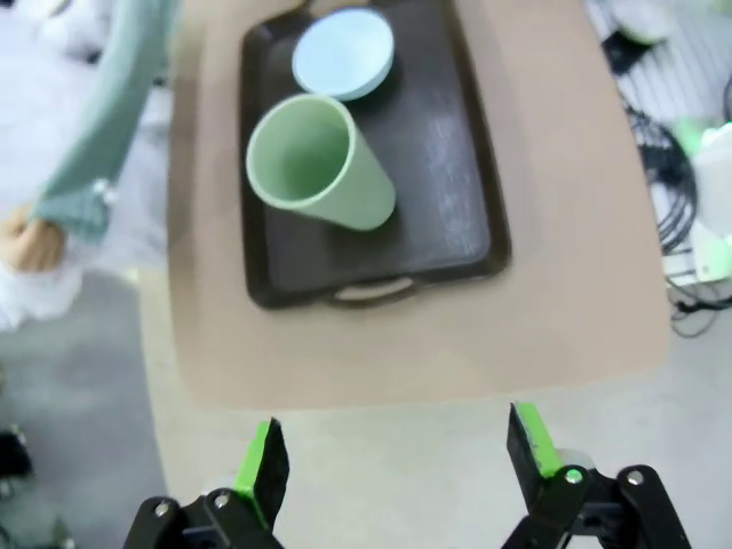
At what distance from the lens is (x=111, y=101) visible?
14.50 inches

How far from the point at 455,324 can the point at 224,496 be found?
1.127 feet

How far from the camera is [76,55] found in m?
0.468

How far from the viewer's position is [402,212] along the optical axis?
43.0cm

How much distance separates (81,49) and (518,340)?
734 mm

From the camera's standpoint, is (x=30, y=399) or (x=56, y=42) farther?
(x=30, y=399)

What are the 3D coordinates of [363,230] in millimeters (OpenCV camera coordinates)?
(-3, -54, 443)

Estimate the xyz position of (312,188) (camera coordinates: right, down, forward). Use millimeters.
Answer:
(-50, -88, 386)

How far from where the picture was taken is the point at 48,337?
1.961 meters

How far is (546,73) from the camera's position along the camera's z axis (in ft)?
1.291

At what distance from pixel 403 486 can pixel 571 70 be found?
1307 mm

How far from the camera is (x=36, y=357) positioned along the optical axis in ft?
6.604

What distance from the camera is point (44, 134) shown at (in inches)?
17.74

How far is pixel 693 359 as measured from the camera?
103.0 cm

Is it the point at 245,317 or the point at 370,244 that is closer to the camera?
the point at 370,244

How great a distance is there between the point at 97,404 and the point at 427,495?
1681 mm

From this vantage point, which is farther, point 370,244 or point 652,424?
point 652,424
